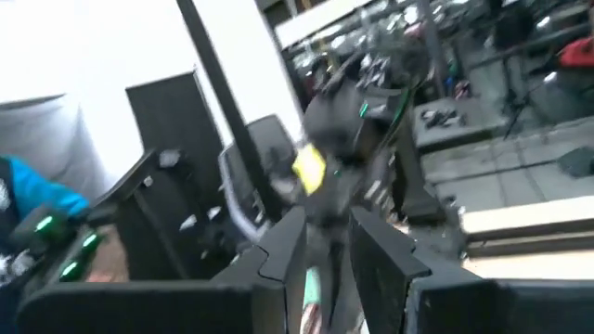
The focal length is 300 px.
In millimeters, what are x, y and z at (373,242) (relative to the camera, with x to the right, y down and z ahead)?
(18, 20, 78)

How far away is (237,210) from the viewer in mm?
1921

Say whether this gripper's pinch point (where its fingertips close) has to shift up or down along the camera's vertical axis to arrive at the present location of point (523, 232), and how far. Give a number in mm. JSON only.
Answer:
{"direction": "down", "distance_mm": 120}

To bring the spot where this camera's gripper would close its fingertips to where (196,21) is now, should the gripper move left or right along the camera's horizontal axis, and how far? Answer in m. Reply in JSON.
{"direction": "left", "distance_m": 0.248}

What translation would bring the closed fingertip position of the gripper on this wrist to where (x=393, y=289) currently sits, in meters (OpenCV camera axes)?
(0.010, 0.009, -0.042)

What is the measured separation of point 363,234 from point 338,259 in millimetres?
202

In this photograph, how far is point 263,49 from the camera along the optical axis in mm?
3579

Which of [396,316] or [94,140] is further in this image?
[94,140]

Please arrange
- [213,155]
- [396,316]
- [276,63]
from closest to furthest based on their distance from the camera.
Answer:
1. [396,316]
2. [213,155]
3. [276,63]

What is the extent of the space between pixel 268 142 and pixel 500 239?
3128mm

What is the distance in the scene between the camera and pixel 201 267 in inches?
97.56

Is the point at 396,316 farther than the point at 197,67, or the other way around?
the point at 197,67

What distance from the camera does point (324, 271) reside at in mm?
273

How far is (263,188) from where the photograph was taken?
0.754 metres

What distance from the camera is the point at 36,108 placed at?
1.773 meters

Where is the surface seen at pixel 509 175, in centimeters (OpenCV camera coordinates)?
(175.0, 7.5, 253.3)

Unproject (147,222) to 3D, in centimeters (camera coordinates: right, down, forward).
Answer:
(-115.8, 41.0, 222.5)

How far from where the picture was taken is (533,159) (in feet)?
8.643

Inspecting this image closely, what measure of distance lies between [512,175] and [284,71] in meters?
2.669

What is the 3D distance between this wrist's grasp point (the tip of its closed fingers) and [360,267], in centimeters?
2.4

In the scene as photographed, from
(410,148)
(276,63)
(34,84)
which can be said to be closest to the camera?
(410,148)

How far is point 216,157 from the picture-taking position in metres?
2.607

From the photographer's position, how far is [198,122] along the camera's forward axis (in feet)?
8.306

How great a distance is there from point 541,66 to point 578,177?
4.330 ft

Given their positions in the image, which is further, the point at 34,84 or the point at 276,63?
the point at 276,63

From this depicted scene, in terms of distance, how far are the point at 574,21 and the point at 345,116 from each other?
141.95 inches

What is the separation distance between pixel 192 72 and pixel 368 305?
2787 millimetres
